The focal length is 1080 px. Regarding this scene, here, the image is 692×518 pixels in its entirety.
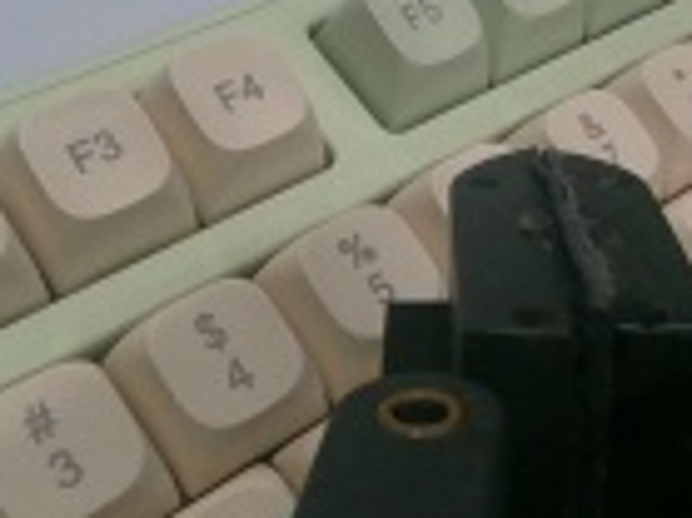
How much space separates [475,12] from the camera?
0.14 meters

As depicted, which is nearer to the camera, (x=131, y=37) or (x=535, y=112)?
(x=535, y=112)

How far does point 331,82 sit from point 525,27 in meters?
0.03

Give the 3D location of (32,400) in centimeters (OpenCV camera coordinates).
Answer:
(-3.0, 1.3, 10.6)

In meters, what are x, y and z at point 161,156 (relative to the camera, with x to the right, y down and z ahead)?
(-0.020, -0.011, 0.121)

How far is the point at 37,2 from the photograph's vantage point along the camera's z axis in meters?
0.18

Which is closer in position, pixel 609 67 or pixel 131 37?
pixel 609 67

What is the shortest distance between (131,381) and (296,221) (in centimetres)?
3.0

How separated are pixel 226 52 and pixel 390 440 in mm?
72

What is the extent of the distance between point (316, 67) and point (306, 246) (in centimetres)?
3.3

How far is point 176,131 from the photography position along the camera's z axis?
0.12m

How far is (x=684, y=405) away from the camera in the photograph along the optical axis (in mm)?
77

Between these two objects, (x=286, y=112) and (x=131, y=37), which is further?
(x=131, y=37)

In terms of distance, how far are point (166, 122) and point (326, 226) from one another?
0.02m

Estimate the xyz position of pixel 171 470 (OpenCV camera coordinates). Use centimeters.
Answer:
(-1.7, 2.1, 11.0)

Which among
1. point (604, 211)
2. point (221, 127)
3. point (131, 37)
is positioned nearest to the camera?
point (604, 211)

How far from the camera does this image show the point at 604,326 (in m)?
0.08

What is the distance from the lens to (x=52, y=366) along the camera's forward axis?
0.12 meters

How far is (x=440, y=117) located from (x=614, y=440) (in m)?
0.07

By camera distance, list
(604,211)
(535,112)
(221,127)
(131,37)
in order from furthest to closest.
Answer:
(131,37) > (535,112) > (221,127) > (604,211)

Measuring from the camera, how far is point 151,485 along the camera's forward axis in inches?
4.20

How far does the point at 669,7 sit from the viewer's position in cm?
16.2

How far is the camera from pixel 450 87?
142mm
